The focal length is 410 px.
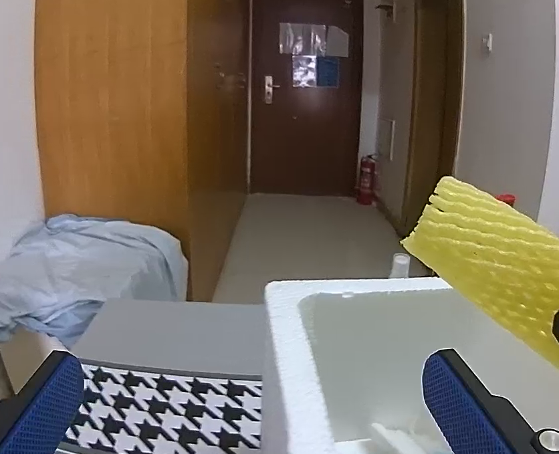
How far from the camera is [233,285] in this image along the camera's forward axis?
2.165 m

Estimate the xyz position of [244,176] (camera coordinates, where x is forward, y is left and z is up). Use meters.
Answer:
(3.442, 0.293, 0.427)

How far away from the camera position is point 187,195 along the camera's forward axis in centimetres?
138.8

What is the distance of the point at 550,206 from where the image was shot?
1.267m

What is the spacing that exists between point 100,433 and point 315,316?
226mm

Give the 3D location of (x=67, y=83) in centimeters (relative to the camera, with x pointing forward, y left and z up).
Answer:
(124.5, 73.4, 51.0)

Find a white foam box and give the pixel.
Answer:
[315,442]

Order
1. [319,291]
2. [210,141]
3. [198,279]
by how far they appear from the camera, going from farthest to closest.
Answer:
[210,141] → [198,279] → [319,291]

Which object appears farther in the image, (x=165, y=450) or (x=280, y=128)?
(x=280, y=128)

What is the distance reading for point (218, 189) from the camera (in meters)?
2.074

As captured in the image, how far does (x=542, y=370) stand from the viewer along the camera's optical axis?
19.6cm

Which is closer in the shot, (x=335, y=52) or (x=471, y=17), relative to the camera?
(x=471, y=17)

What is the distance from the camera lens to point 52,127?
1295mm

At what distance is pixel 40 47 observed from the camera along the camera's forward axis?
1192mm

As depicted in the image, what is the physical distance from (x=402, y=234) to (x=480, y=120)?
1.312 m

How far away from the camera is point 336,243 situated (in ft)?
9.190

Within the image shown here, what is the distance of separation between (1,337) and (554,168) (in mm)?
1868

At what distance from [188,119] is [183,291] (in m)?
0.589
